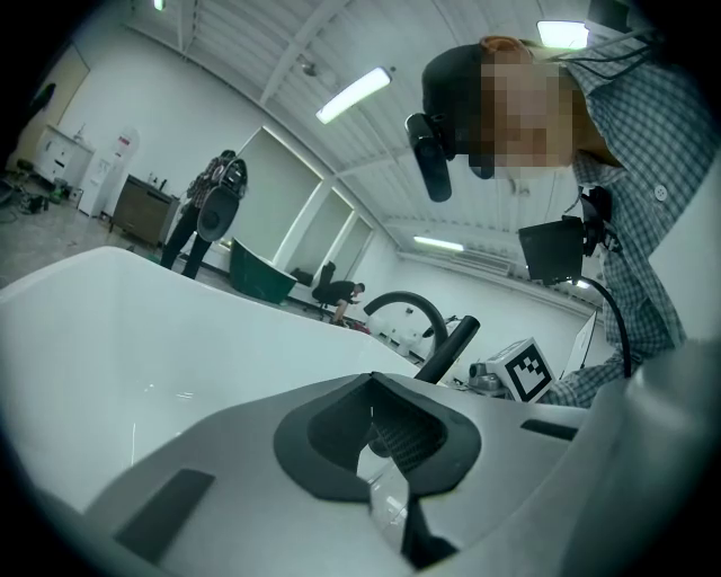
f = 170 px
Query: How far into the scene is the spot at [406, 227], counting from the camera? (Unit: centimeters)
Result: Its depth is about 396.0 centimeters.
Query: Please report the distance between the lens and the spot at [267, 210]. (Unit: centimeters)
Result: It's 287.8 centimeters away.
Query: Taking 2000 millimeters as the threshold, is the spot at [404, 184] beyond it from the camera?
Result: yes
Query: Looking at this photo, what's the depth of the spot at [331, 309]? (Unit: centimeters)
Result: Looks like 421.5 centimeters.
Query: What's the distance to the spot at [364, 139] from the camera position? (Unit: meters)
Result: About 2.268 meters.
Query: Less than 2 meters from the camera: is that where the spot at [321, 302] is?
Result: no
